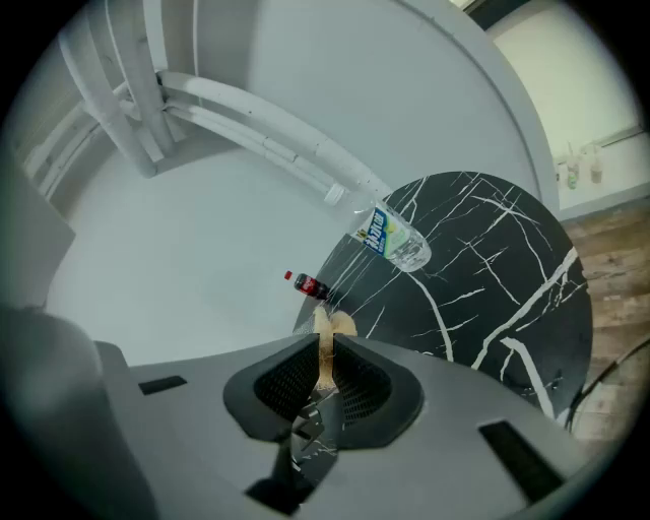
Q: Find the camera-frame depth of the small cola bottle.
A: Around 0.490 m.
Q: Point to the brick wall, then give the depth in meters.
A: I'd need a view that shows the brick wall, and this one doesn't.
